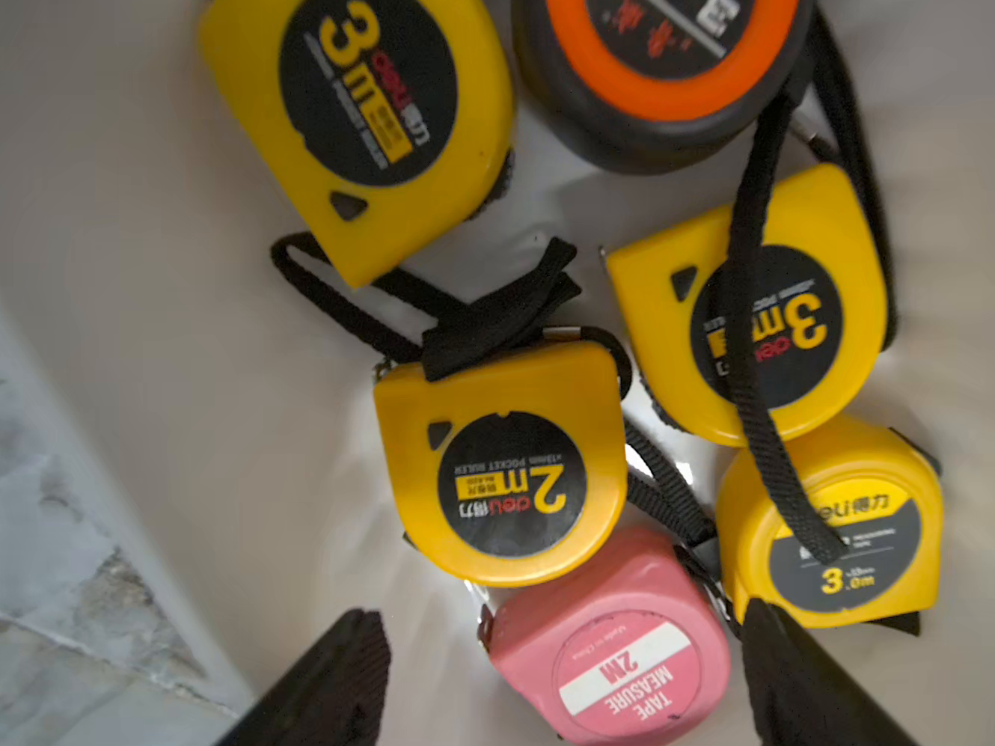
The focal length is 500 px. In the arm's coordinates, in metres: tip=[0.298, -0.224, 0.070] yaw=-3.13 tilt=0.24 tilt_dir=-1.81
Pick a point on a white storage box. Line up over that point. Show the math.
White storage box: pixel (87, 195)
Going straight down, the gripper lands at: (559, 541)
Gap right in the picture ≈ -0.075 m
Gap up in the picture ≈ 0.076 m
Picture right, in the arm's axes = (cos(yaw), sin(yaw)) = (cos(-3.13), sin(-3.13)) = (-1.000, -0.012)
Picture up, in the arm's axes = (-sin(yaw), cos(yaw)) = (0.012, -1.000)
Move = gap right × picture right + gap up × picture up = -0.075 × (-1.000, -0.012) + 0.076 × (0.012, -1.000) = (0.076, -0.075) m
Goal = tip + move = (0.298, -0.224) + (0.076, -0.075) = (0.374, -0.299) m
Distance to move = √(0.076² + (-0.075)²) = 0.107 m
Lined up to begin with (within 0.02 m)? 0.107 ≥ 0.02, so no
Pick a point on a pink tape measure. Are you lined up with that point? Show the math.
Pink tape measure: pixel (606, 644)
Going straight down, the gripper lands at: (559, 541)
Gap right in the picture ≈ 0.014 m
Gap up in the picture ≈ -0.037 m
Picture right, in the arm's axes = (cos(yaw), sin(yaw)) = (cos(-3.13), sin(-3.13)) = (-1.000, -0.012)
Picture up, in the arm's axes = (-sin(yaw), cos(yaw)) = (0.012, -1.000)
Move = gap right × picture right + gap up × picture up = 0.014 × (-1.000, -0.012) + (-0.037) × (0.012, -1.000) = (-0.014, 0.037) m
Goal = tip + move = (0.298, -0.224) + (-0.014, 0.037) = (0.284, -0.187) m
Distance to move = √((-0.014)² + 0.037²) = 0.040 m
Lined up (within 0.02 m)? 0.040 ≥ 0.02, so no
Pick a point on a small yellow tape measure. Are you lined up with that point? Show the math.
Small yellow tape measure: pixel (870, 479)
Going straight down, the gripper lands at: (559, 541)
Gap right in the picture ≈ 0.076 m
Gap up in the picture ≈ 0.013 m
Picture right, in the arm's axes = (cos(yaw), sin(yaw)) = (cos(-3.13), sin(-3.13)) = (-1.000, -0.012)
Picture up, in the arm's axes = (-sin(yaw), cos(yaw)) = (0.012, -1.000)
Move = gap right × picture right + gap up × picture up = 0.076 × (-1.000, -0.012) + 0.013 × (0.012, -1.000) = (-0.076, -0.014) m
Goal = tip + move = (0.298, -0.224) + (-0.076, -0.014) = (0.222, -0.238) m
Distance to move = √((-0.076)² + (-0.014)²) = 0.077 m
Lined up (within 0.02 m)? 0.077 ≥ 0.02, so no
